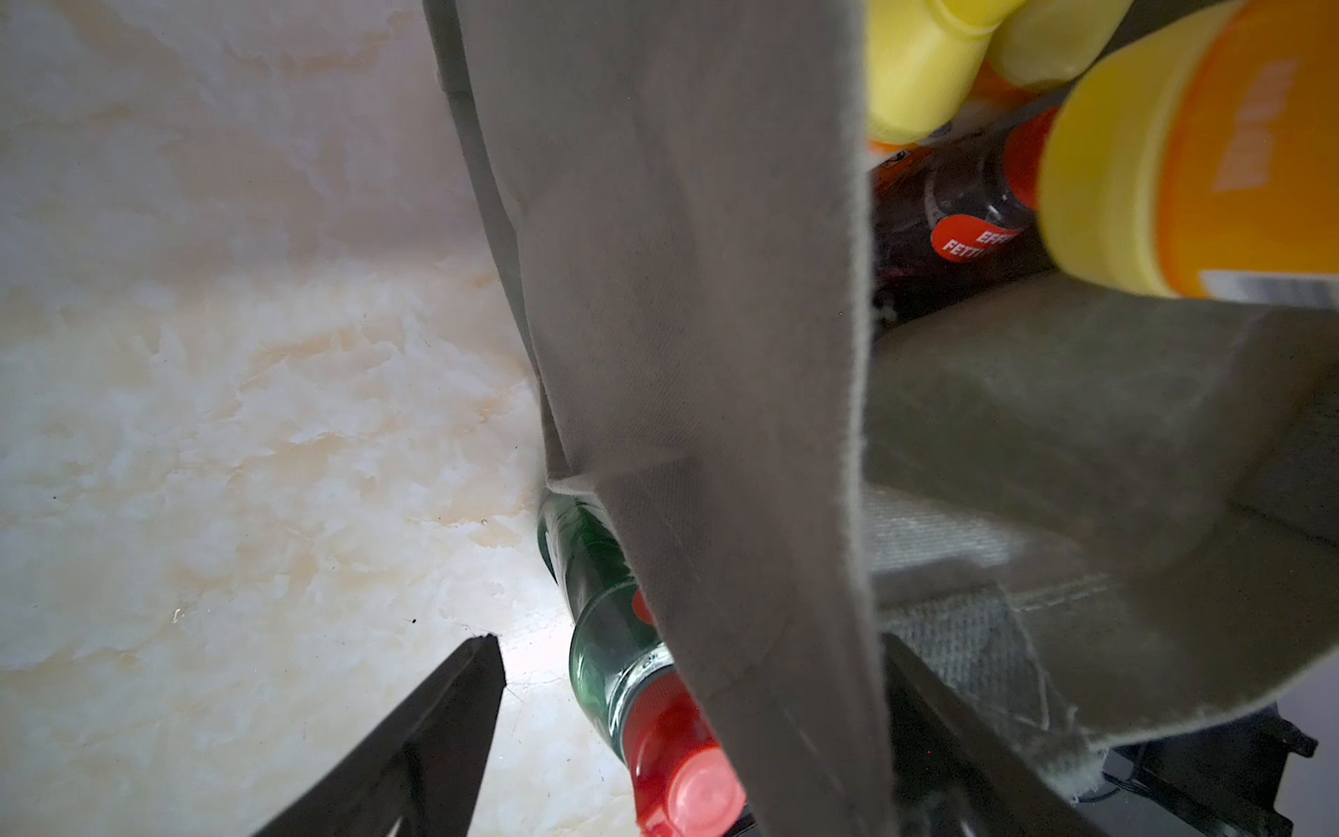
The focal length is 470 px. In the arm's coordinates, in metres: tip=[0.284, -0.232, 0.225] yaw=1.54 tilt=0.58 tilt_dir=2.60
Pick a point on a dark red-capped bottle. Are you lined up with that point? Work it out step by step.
Dark red-capped bottle: at (616, 653)
Where the gripper would land: (611, 560)
Offset right in the picture ≈ -0.002 m
Offset up in the picture ≈ -0.021 m
Picture right, in the arm's axes = (cos(yaw), sin(yaw)) = (cos(1.54), sin(1.54)) = (0.031, 1.000)
Picture up, in the arm's axes = (-sin(yaw), cos(yaw)) = (-1.000, 0.031)
Move = offset right × picture right + offset up × picture up = -0.002 × (0.031, 1.000) + (-0.021) × (-1.000, 0.031) = (0.021, -0.003) m
New position = tip + move = (0.284, -0.232) + (0.021, -0.003) = (0.305, -0.235) m
Length of the move = √(0.021² + (-0.003)²) = 0.021 m
Lined up (within 0.02 m)? 0.021 ≥ 0.02, so no
